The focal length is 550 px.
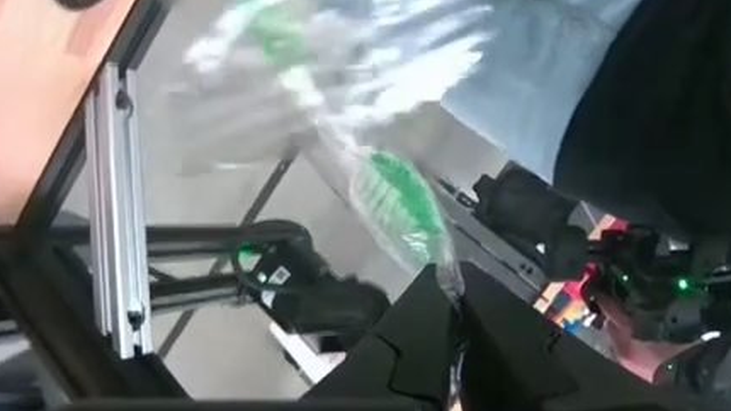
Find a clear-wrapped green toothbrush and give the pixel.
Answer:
(396,197)

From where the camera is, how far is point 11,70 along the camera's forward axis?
0.865 ft

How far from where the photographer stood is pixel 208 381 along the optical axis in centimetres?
272.3

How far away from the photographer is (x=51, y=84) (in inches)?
11.12

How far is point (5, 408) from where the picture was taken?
3.044 ft

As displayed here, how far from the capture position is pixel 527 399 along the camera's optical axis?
61 mm

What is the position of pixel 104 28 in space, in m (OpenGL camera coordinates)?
(-0.131, 0.090, -0.282)

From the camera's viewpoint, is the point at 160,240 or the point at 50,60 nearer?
the point at 50,60

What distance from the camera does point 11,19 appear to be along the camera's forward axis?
0.814 feet

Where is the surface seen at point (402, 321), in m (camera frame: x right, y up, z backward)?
(0.005, -0.016, -0.079)

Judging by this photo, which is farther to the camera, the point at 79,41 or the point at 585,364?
the point at 79,41

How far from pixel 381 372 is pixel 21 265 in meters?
0.311

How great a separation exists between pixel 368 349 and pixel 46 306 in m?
0.282

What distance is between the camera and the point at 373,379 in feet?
0.206

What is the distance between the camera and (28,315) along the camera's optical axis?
0.294 m

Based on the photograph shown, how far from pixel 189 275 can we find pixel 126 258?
0.531ft

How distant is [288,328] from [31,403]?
2.313ft

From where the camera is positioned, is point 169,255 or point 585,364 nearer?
point 585,364
